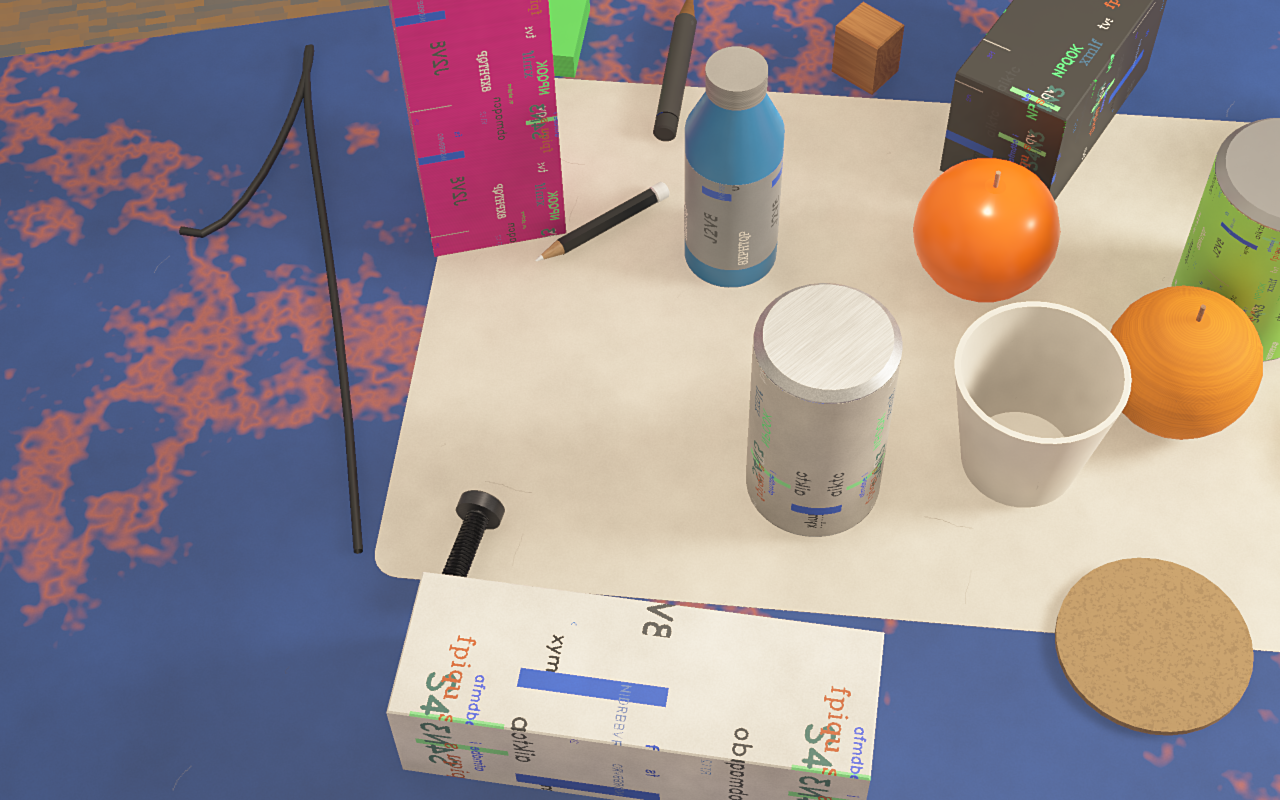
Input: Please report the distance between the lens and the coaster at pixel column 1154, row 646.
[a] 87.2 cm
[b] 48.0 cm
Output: a
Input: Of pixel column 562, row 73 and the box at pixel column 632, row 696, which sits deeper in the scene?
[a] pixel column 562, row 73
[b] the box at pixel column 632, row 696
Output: a
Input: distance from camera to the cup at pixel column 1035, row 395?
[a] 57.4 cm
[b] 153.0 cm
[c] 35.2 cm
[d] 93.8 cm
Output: d
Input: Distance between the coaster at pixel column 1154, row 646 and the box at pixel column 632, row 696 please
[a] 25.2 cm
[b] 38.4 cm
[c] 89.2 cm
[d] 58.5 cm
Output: a
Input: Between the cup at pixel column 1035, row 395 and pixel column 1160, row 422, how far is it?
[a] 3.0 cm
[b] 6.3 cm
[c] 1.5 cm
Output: b
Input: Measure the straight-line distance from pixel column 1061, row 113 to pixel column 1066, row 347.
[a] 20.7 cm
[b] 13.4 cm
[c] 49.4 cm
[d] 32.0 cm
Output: b
